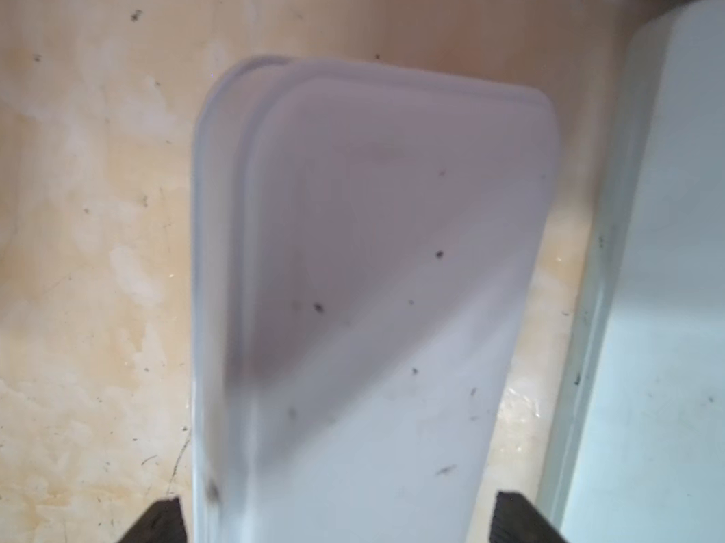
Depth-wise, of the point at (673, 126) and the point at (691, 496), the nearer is the point at (673, 126).
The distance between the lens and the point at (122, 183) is 0.157 metres.
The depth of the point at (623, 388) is 0.131 metres.
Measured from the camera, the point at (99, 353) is 0.181 metres away.
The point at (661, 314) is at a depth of 0.124 metres.
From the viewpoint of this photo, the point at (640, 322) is 0.125 metres away.
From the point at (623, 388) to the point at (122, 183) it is 0.168 metres.
